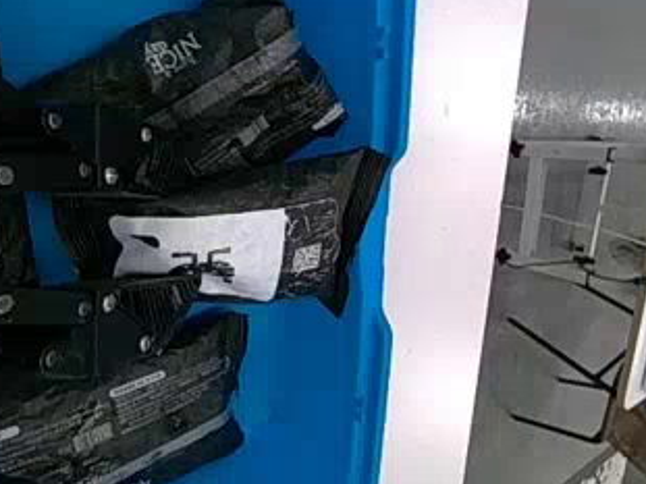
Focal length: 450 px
Depth of the point at column 343, row 422 minus depth of the white-labelled black packet seen at column 318, row 235? Reply in plain English.
=> It's 5.8 centimetres deeper.
Depth of the point at column 590, row 217 minus depth of the point at column 316, row 90? Reply in plain English.
=> It's 171.3 centimetres deeper.
Depth of the point at column 499, row 339 minus depth of the point at column 420, row 314? Reply in plain English.
=> It's 147.1 centimetres deeper.
how far apart the point at column 420, row 314 and the point at column 590, row 217
Reply in plain English.
=> approx 191.6 centimetres
What depth would a depth sensor at the camera report for the point at column 258, row 246? Reply in plain English.
=> It's 17.9 centimetres away.
How far is the point at column 256, row 123 from where the picture was taken? Reply in plain English.
=> The camera is 19.5 centimetres from the point at column 256, row 123.
What's the spatial distance between the white-labelled black packet seen at column 318, row 235 and the point at column 499, row 339? Reply in plain English.
=> About 183.5 centimetres.
